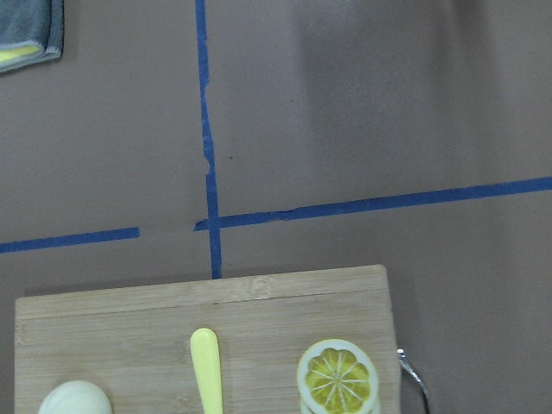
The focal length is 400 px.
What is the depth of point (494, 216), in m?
0.312
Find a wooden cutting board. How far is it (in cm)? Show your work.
Position in the image: (122, 340)
Endpoints: (15, 339), (394, 339)
Apparent size = 394 - 15 = 379 px
Real size ~ 33.1 cm
Distance from the camera = focal length * real size / apparent size = 400 * 33.1 / 379 = 34.9 cm
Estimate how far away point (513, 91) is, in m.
0.322
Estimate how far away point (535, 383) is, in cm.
29.1
